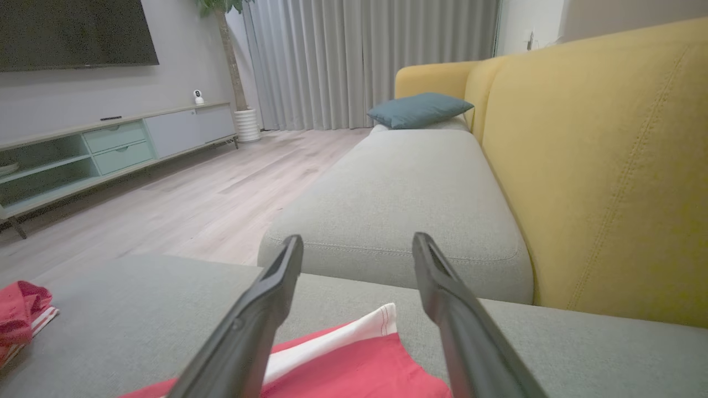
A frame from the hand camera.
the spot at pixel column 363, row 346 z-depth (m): 0.26
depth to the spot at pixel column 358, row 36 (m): 3.19
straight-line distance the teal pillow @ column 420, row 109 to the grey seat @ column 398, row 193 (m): 1.03
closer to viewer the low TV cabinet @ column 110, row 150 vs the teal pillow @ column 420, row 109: teal pillow
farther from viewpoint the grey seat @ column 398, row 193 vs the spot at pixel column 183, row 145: spot at pixel column 183, row 145
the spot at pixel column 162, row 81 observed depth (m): 2.53
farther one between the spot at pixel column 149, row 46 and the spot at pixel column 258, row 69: spot at pixel column 258, row 69
